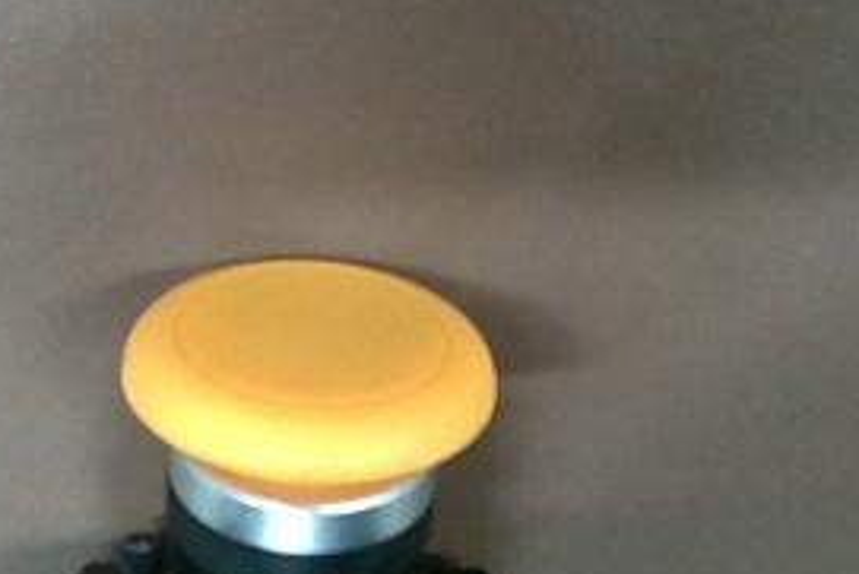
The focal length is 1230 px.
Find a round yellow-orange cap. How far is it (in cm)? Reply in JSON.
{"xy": [318, 378], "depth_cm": 12.1}
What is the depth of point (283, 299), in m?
0.133
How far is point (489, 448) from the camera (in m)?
0.153
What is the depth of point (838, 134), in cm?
14.0
